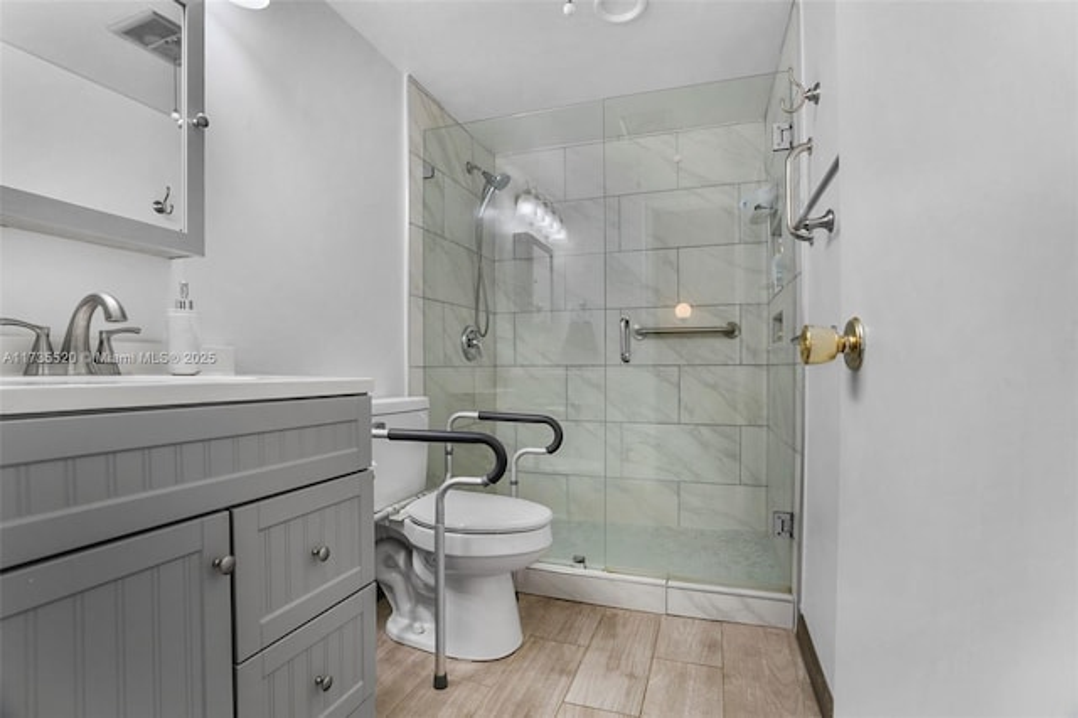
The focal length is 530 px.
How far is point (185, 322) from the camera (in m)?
1.338
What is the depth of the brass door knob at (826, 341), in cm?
57.7
